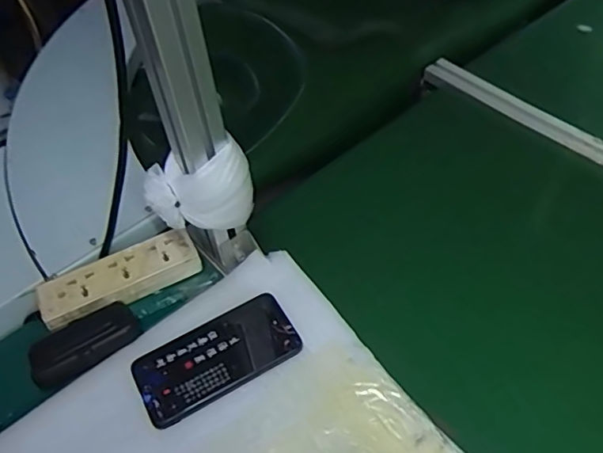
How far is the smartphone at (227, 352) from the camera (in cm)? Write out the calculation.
Edges: (142, 399), (287, 316)
True size parallel to the image plane ≈ 16.3 cm
Apparent size = sqrt((287 - 142)^2 + (399 - 316)^2) = 167 px
Focal length ≈ 560 px
Distance from the camera = focal length * true size / apparent size = 560 * 16.3 / 167 = 54.7 cm
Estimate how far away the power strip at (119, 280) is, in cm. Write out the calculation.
Edges: (40, 313), (196, 248)
True size parallel to the image plane ≈ 18.4 cm
Apparent size = sqrt((196 - 40)^2 + (313 - 248)^2) = 169 px
Distance from the camera = focal length * true size / apparent size = 560 * 18.4 / 169 = 61.0 cm
